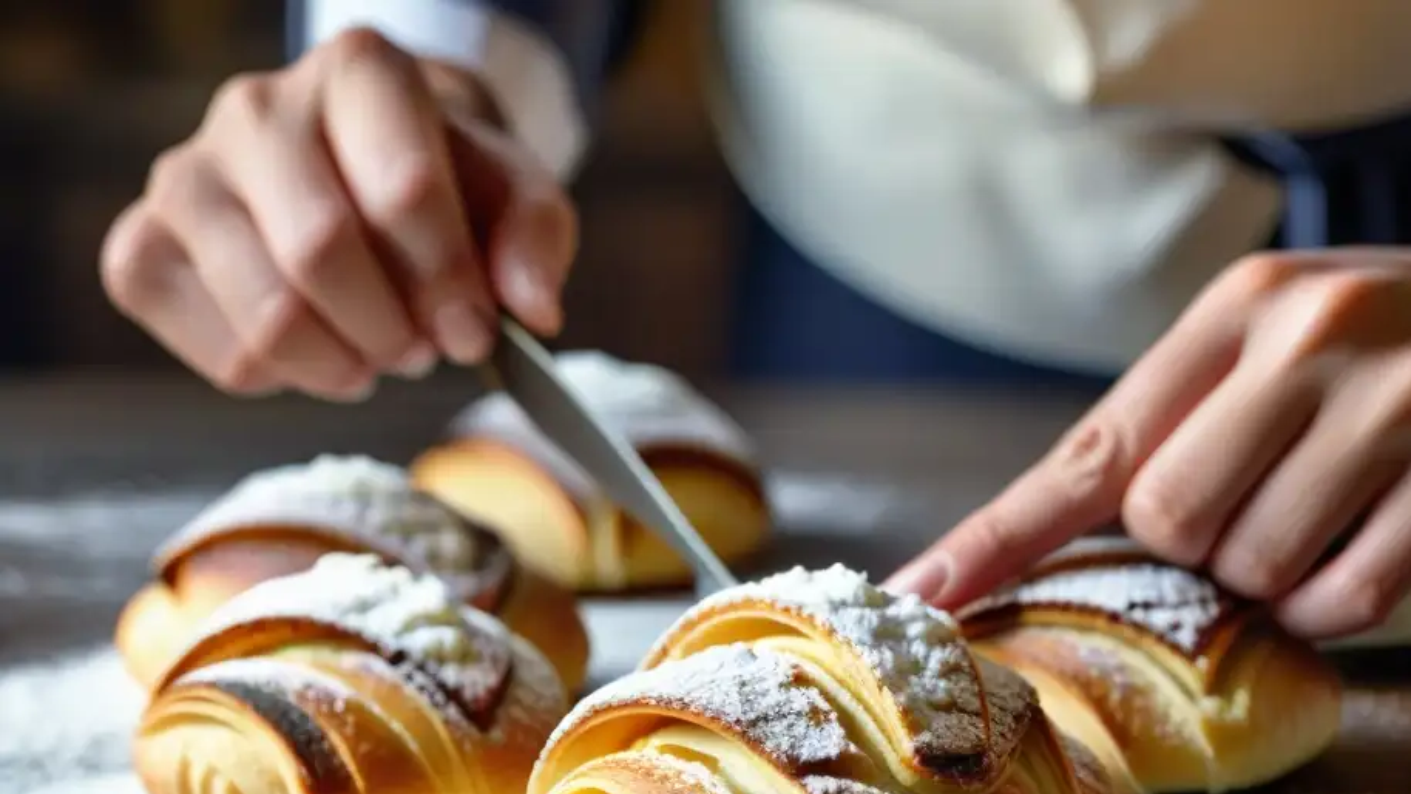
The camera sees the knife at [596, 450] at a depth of 689 millimeters.
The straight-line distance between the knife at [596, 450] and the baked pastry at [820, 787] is 172 millimeters.
